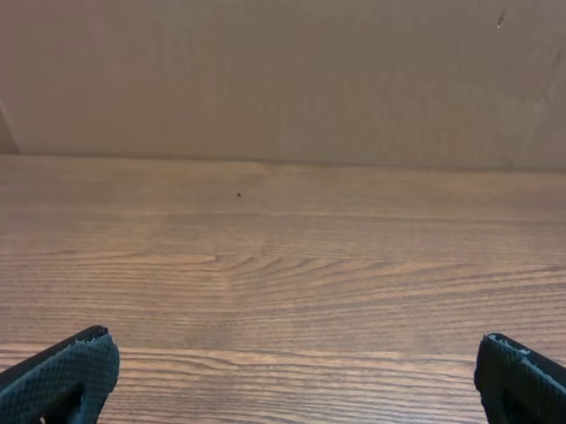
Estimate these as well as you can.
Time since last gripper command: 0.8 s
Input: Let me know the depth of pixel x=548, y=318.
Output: Roughly 33.0 centimetres.
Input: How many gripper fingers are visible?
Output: Two gripper fingers are visible.
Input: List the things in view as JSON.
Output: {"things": ["wood-grain surface", "brown wall", "black gripper fingers"]}
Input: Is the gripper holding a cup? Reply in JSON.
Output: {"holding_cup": false}
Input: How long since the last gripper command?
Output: 0.8 s
